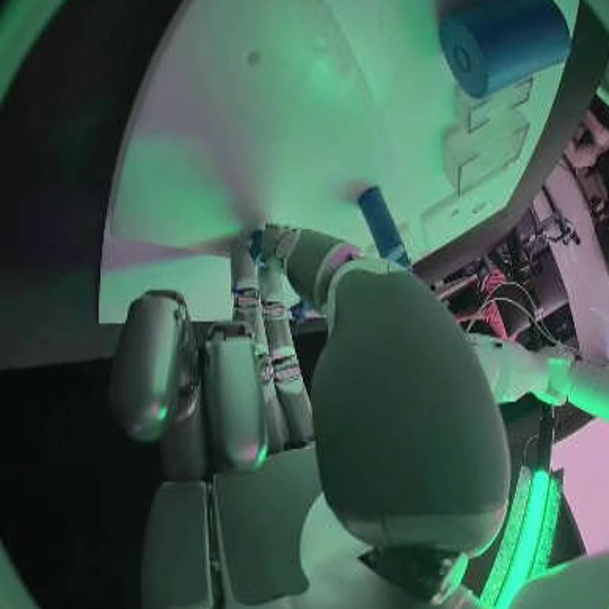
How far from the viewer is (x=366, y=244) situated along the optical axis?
8.18 inches

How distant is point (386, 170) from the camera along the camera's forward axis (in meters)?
0.125

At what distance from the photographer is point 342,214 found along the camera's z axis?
15.1 centimetres

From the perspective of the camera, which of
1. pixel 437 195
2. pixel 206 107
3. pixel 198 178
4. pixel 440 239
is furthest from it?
pixel 440 239

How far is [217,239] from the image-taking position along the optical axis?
0.121m

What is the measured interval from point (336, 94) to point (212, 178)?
6.2cm

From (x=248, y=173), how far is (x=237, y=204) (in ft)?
0.057

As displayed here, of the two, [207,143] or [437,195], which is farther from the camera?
[437,195]

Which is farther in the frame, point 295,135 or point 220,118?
point 295,135

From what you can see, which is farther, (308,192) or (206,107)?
(308,192)

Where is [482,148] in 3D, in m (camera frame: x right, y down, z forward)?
(0.119, -0.089, 0.099)

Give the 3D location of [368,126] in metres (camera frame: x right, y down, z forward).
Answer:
(0.031, -0.075, 0.093)

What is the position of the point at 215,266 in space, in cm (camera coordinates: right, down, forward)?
(-6.3, -2.2, 14.3)

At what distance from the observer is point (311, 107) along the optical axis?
77 millimetres

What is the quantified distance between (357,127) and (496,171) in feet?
0.599

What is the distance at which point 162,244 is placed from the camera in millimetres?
102

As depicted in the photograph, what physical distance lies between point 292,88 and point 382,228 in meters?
0.077

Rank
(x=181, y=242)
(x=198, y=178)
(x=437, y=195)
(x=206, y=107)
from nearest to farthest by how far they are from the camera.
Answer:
1. (x=206, y=107)
2. (x=198, y=178)
3. (x=181, y=242)
4. (x=437, y=195)

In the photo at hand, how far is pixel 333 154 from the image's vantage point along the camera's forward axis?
103mm

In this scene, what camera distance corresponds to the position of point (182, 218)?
9.7 centimetres

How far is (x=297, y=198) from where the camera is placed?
0.397 ft

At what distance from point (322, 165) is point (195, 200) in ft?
0.220

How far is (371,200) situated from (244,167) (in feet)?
0.250
